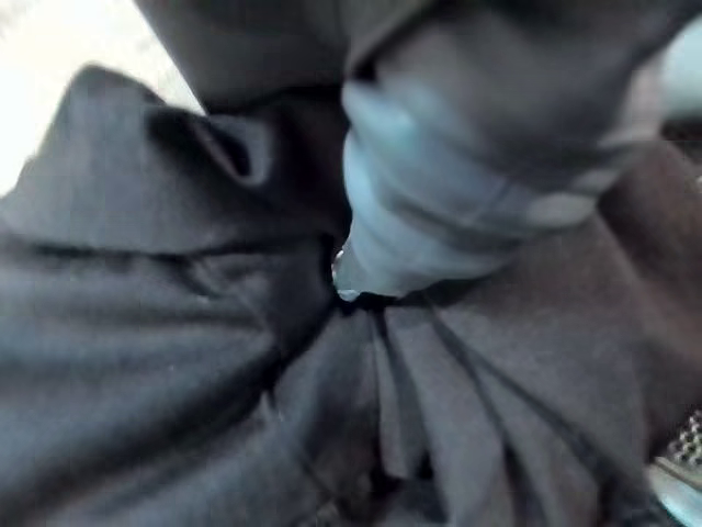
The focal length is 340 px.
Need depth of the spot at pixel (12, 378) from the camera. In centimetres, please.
Depth: 8.9 centimetres.
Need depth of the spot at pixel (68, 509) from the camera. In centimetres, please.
Depth: 7.8 centimetres.
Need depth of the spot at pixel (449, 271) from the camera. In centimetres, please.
Depth: 6.6 centimetres.
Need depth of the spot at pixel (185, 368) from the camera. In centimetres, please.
Depth: 8.4 centimetres.
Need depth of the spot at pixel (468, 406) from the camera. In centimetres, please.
Depth: 8.4 centimetres.
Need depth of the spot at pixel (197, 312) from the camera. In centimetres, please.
Depth: 8.8 centimetres.
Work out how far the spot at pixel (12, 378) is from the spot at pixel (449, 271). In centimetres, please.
Around 11.4 centimetres.
